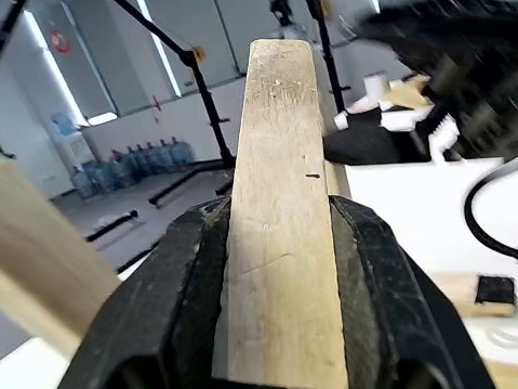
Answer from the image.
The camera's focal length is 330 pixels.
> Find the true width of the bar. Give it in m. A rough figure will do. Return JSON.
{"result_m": 0.03}
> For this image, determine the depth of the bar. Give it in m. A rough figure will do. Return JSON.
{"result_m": 0.11}
